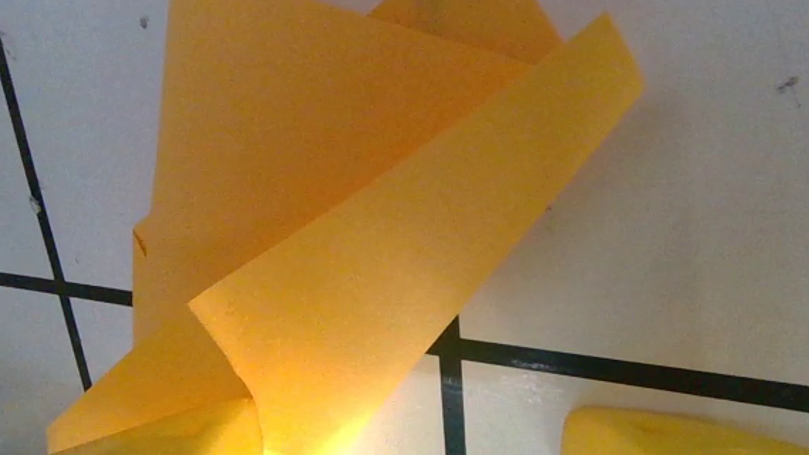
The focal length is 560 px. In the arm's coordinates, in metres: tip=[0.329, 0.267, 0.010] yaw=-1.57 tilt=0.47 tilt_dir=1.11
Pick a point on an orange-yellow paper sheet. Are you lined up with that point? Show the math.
Orange-yellow paper sheet: pixel (354, 162)
Where the gripper would land: (424, 417)
Gap right in the picture ≈ -0.010 m
Gap up in the picture ≈ 0.043 m
Picture right, in the arm's axes = (cos(yaw), sin(yaw)) = (cos(-1.57), sin(-1.57)) = (0.001, -1.000)
Picture up, in the arm's axes = (-sin(yaw), cos(yaw)) = (1.000, 0.001)
Move = gap right × picture right + gap up × picture up = -0.010 × (0.001, -1.000) + 0.043 × (1.000, 0.001) = (0.043, 0.010) m
Target = tip + move = (0.329, 0.267) + (0.043, 0.010) = (0.372, 0.277) m
Length of the move = √(0.043² + 0.010²) = 0.044 m
Lined up (within 0.02 m)? 0.044 ≥ 0.02, so no
